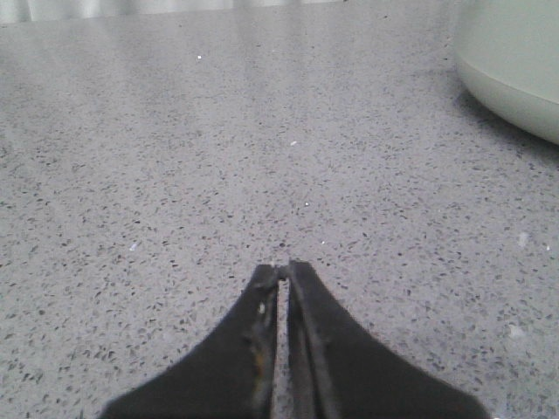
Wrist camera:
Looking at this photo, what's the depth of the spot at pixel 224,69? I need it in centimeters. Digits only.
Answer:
40
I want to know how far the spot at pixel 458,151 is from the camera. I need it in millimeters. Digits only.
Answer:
256
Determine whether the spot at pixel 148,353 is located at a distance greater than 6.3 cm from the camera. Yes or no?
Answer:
Yes
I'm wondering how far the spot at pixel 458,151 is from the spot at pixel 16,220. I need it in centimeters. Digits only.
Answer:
25
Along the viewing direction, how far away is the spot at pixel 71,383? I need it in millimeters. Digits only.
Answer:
148
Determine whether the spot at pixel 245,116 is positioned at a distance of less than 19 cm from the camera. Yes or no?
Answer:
No
